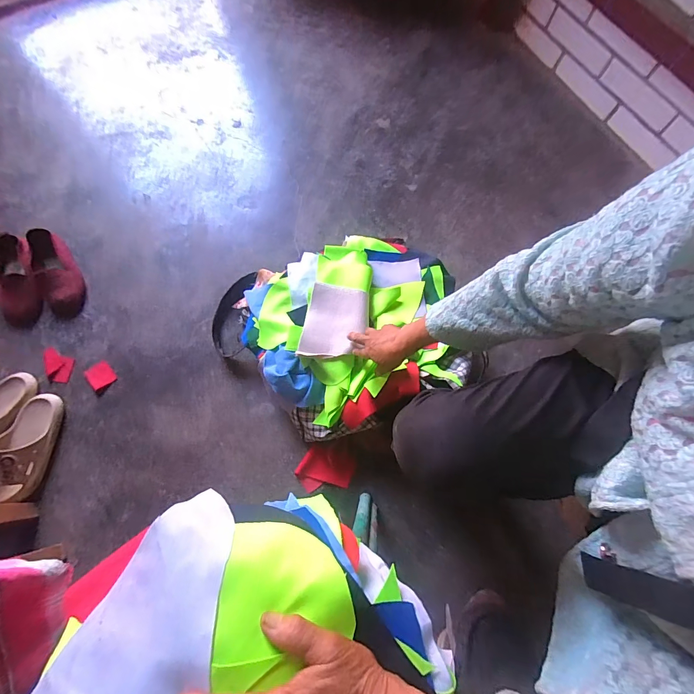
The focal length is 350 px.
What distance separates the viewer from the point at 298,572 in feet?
0.981

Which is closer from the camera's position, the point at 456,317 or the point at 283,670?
the point at 283,670

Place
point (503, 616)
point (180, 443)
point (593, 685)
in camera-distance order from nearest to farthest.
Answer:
point (593, 685), point (503, 616), point (180, 443)

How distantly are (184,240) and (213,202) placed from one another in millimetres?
138

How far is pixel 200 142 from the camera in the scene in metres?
1.048

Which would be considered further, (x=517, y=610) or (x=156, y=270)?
(x=156, y=270)

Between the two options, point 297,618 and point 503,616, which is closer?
point 297,618

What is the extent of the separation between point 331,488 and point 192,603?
1.568ft

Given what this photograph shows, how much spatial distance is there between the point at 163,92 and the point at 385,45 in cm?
77.3

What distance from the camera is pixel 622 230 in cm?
24.0

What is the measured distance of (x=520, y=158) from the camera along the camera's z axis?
1054 mm

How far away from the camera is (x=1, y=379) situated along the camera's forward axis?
77.8 centimetres

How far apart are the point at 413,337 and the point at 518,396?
0.651 ft

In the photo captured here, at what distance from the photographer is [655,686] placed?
30.3 cm

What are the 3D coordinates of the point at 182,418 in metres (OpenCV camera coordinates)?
(-0.364, 0.158, 0.774)

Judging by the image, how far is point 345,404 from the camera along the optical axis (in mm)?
697

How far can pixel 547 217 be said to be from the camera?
0.989 meters

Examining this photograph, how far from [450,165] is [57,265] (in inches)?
42.44

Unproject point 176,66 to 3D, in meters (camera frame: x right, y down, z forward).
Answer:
(-0.563, -0.925, 1.157)

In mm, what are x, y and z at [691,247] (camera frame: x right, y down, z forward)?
(186, -53, 189)

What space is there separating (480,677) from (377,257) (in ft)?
2.569

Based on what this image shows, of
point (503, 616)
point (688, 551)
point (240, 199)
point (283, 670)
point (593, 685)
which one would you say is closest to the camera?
point (688, 551)

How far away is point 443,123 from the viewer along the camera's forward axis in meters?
1.093
